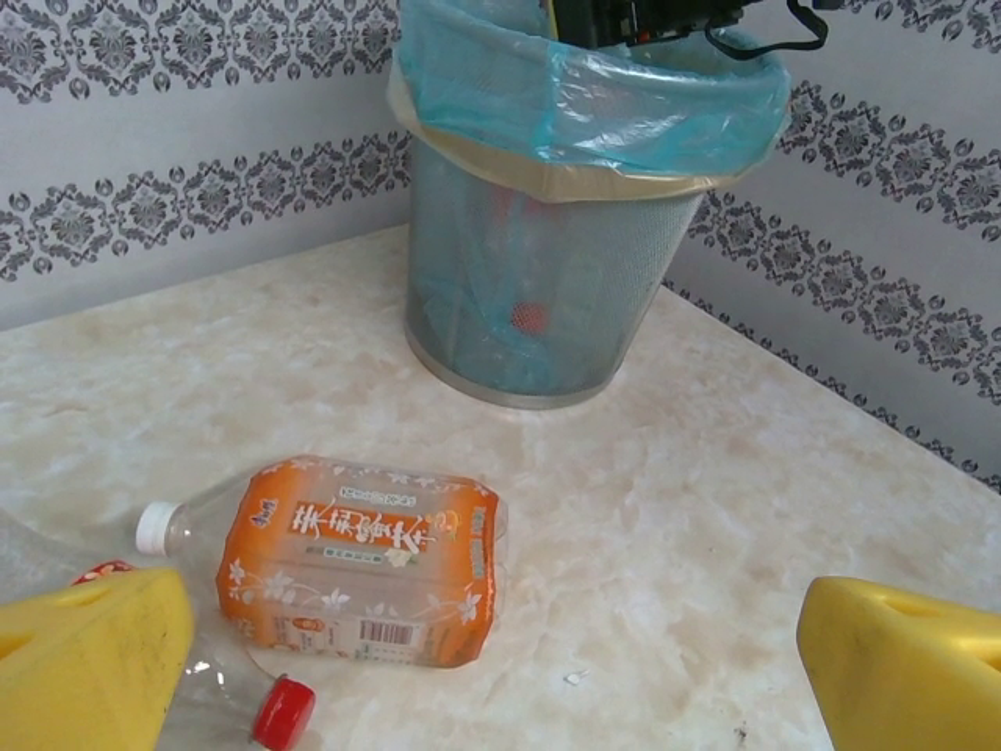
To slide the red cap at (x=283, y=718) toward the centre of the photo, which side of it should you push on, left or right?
left
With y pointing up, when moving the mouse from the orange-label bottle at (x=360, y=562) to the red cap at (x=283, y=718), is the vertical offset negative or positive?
negative
